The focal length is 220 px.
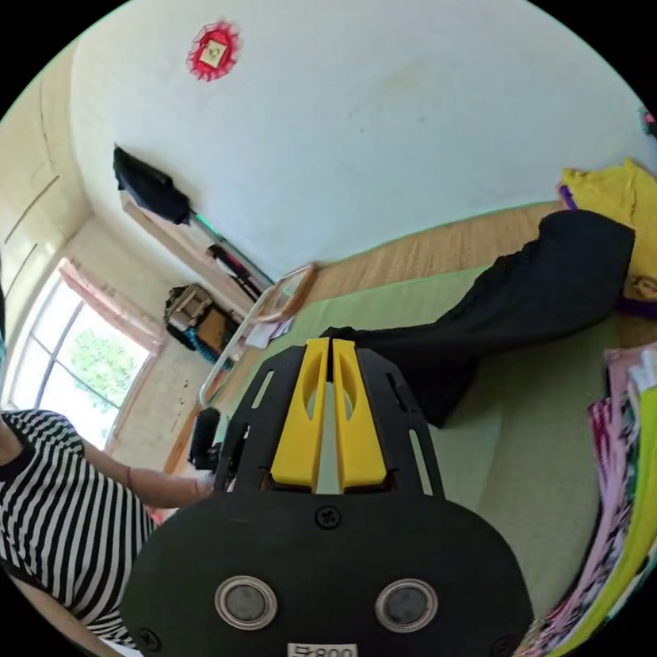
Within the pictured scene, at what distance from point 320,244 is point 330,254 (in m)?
0.10

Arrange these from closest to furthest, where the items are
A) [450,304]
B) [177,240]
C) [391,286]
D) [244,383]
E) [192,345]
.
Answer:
[450,304], [391,286], [244,383], [177,240], [192,345]

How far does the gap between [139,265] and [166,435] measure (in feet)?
10.27

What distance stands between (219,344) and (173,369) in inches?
46.69

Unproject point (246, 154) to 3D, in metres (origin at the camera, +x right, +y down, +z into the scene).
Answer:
(-0.450, -0.981, 0.995)

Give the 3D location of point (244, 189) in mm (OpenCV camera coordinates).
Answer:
(-531, -892, 1230)

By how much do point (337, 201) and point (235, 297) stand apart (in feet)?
7.63

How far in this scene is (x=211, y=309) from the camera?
3192 millimetres

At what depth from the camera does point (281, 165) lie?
1.01 meters

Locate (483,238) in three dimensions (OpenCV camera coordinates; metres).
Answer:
(0.565, -0.342, 0.677)

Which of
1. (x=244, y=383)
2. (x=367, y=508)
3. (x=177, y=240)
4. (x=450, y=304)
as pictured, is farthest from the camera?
(x=177, y=240)

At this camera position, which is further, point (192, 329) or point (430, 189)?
point (192, 329)

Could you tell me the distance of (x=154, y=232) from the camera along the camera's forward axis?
2281 mm

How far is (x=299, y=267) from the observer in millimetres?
1647

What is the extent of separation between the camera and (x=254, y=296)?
2.03 metres

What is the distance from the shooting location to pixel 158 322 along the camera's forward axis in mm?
3317

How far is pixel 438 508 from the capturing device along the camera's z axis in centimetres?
4.2

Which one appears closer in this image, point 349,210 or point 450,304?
point 450,304

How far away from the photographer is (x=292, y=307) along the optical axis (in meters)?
1.39

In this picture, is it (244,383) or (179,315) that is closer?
(244,383)

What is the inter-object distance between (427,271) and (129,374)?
15.001 ft

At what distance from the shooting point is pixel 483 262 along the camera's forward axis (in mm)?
617

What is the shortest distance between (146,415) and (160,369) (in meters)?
0.90
